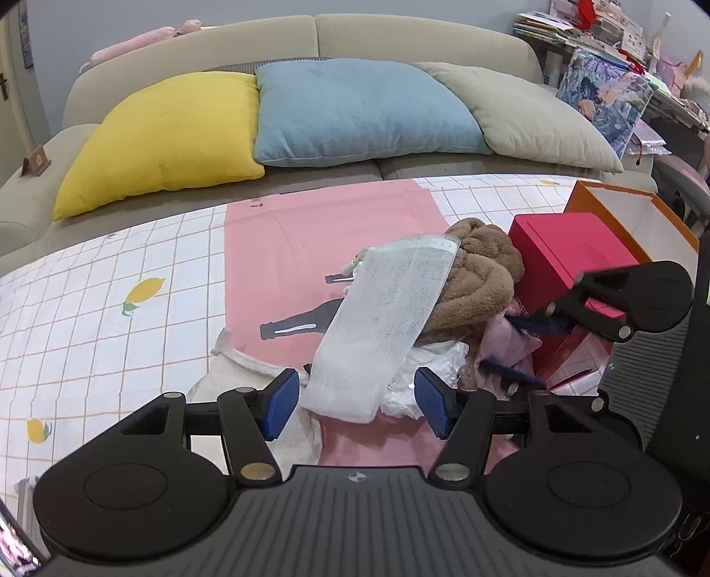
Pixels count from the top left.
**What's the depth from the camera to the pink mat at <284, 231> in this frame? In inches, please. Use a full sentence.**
The camera sees the pink mat at <284, 231> at a depth of 15.7 in.

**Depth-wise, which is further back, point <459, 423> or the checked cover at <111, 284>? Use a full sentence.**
Between point <459, 423> and the checked cover at <111, 284>, the object deeper in the scene is the checked cover at <111, 284>.

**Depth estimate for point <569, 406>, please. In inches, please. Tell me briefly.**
The distance between the lens and point <569, 406> is 3.1 in.

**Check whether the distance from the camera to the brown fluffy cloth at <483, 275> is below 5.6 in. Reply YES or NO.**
NO

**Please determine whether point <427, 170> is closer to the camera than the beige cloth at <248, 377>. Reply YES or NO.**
NO

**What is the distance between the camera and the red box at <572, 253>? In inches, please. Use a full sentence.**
Relative to the camera, the red box at <572, 253> sits at a depth of 8.5 in.

